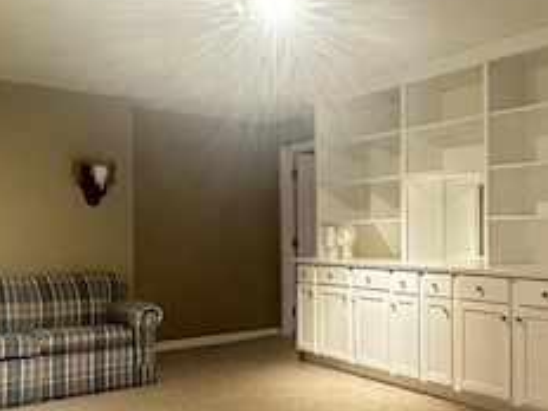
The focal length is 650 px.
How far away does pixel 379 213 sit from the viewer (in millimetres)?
5608

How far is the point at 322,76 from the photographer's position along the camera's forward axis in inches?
197

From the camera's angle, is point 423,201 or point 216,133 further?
point 216,133

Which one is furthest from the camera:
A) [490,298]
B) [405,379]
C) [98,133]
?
[98,133]

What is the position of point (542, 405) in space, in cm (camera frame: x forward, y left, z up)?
(340, -152, -114)

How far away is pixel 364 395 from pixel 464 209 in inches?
60.3

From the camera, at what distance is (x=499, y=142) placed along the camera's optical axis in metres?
4.04

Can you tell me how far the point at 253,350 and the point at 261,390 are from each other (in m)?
1.58

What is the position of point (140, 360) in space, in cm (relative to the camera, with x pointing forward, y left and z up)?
(506, 91, -114)

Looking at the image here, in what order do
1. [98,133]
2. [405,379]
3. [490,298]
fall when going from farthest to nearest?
[98,133], [405,379], [490,298]

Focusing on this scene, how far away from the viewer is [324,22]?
3.78 meters

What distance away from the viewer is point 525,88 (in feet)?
13.6

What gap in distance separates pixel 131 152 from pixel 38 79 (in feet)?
3.07

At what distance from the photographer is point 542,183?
13.3 feet

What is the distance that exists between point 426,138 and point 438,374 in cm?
178

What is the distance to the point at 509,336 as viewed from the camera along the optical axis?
3.65 meters

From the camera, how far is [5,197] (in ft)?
18.5

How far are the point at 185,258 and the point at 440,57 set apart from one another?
340 cm

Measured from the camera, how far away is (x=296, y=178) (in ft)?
23.3

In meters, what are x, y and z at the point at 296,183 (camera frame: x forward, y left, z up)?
(7.09, -0.30, 0.23)

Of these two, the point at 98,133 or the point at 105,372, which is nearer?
the point at 105,372

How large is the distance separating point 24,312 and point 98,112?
1.78m

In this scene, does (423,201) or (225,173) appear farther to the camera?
(225,173)
